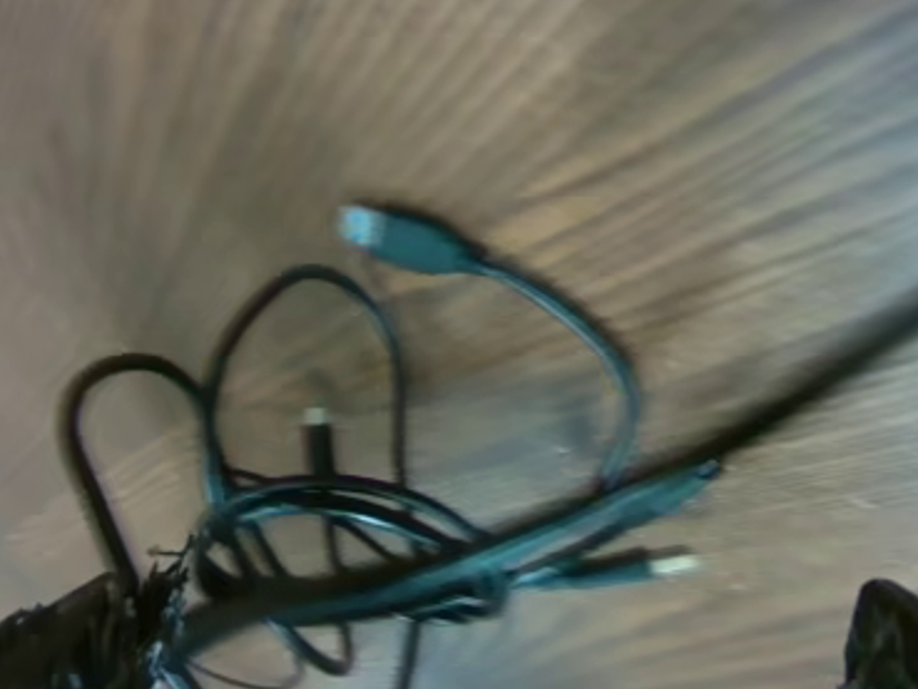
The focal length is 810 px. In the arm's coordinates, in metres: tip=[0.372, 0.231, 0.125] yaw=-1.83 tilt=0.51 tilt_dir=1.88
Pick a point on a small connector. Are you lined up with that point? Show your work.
Small connector: pixel (406, 240)
Going straight down, the gripper lands at: (762, 143)
Gap right in the image ≈ -0.100 m
Gap up in the image ≈ -0.056 m
Image right, in the arm's axes = (cos(yaw), sin(yaw)) = (cos(-1.83), sin(-1.83)) = (-0.256, -0.967)
Image up, in the arm's axes = (-sin(yaw), cos(yaw)) = (0.967, -0.256)
Move = gap right * image right + gap up * image up = -0.100 * (-0.256, -0.967) + (-0.056) * (0.967, -0.256) = (-0.029, 0.111) m
New position = tip + move = (0.372, 0.231) + (-0.029, 0.111) = (0.343, 0.342) m
Distance to move = sqrt((-0.029)^2 + 0.111^2) = 0.115 m
Lined up (within 0.02 m)? 0.115 >= 0.02, so no
